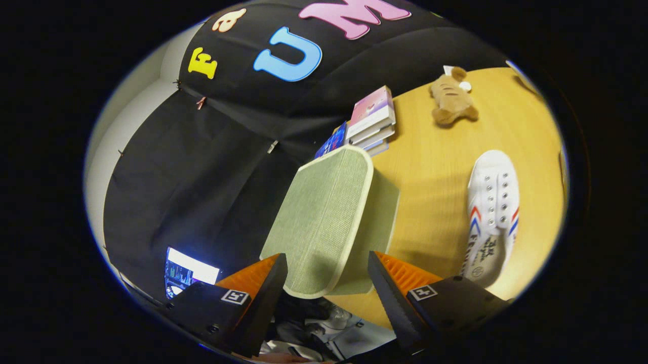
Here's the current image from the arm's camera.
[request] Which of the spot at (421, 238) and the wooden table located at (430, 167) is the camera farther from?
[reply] The wooden table located at (430, 167)
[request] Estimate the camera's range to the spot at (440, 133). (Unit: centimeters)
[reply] About 31.5 centimeters
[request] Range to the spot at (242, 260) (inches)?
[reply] About 34.1 inches
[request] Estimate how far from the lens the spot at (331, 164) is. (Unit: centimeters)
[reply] About 27.6 centimeters
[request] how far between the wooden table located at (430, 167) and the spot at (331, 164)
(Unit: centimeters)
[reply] About 21.4 centimeters
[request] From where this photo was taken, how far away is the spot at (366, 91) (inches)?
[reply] About 24.9 inches
